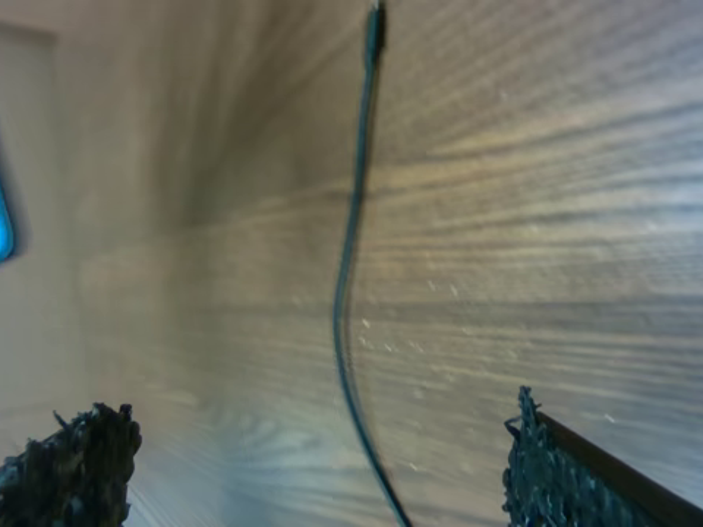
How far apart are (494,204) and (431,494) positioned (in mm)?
152

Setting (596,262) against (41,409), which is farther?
(41,409)

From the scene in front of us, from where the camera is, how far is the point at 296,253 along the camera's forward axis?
31.5cm

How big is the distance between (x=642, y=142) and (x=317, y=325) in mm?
203

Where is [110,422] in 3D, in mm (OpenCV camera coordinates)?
(-43, 28, 82)

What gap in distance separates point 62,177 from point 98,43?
0.30 metres

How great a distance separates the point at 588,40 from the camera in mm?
173

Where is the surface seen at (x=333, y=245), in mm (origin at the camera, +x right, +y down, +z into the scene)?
(-11, -11, 287)

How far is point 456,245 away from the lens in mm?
222

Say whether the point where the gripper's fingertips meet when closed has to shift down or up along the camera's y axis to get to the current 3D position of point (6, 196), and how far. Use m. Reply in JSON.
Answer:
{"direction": "up", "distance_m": 0.055}

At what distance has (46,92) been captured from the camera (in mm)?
792

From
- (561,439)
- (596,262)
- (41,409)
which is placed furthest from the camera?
(41,409)

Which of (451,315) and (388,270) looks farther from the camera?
(388,270)

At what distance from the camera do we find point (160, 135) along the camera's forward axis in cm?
46.9

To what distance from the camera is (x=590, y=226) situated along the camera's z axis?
17.9 cm

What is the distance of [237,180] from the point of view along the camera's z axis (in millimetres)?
363

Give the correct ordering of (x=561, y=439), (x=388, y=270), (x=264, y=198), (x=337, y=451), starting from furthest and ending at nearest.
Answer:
(x=264, y=198), (x=337, y=451), (x=388, y=270), (x=561, y=439)

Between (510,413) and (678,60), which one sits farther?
(510,413)

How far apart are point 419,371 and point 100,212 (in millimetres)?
579

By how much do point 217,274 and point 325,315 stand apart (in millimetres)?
146

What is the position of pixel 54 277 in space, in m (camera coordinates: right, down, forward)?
(-0.497, 0.023, 0.769)

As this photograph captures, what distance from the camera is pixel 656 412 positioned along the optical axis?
0.17 metres

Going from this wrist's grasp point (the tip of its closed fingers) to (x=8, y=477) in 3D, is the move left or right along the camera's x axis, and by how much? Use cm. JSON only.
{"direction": "left", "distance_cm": 4.2}

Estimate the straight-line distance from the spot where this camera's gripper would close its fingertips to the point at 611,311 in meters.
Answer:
0.13

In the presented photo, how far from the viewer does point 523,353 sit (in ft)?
0.67

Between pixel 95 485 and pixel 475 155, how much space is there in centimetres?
18.6

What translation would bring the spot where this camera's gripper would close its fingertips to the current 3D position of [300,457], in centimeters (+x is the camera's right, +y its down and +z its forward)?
(-3.1, 10.3, 24.0)
